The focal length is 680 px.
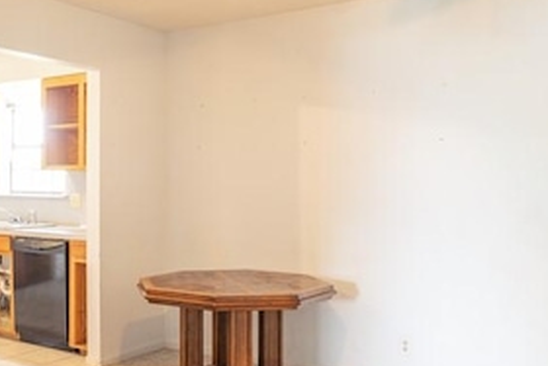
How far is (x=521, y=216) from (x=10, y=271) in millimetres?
3513

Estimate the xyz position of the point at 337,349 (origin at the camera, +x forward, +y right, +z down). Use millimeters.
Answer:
(4228, 376, 1024)

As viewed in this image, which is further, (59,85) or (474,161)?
(59,85)

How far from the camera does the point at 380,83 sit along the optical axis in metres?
4.13

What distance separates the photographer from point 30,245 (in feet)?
15.6

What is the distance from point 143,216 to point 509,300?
2.37m

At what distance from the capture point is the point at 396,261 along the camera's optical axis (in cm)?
407

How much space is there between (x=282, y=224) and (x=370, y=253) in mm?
610

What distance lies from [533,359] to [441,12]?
6.33 feet

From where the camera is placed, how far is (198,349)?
151 inches

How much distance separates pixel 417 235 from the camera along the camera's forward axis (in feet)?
13.2

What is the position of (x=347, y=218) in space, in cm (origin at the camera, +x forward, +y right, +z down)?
(421, 43, 22)

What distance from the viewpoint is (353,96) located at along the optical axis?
166 inches

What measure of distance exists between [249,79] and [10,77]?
223cm

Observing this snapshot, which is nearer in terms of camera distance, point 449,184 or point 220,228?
point 449,184

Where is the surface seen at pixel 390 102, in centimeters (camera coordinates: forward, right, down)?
(410, 66, -46)

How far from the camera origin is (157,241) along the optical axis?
15.8ft

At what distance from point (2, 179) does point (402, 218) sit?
141 inches

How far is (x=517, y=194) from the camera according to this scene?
3.78m

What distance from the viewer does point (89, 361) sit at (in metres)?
4.32

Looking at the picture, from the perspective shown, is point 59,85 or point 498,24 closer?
point 498,24
